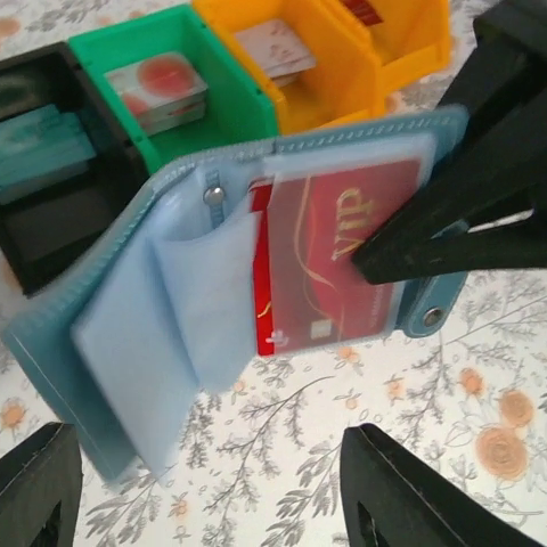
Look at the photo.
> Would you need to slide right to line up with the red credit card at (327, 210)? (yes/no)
yes
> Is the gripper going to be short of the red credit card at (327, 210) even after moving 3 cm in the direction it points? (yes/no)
yes
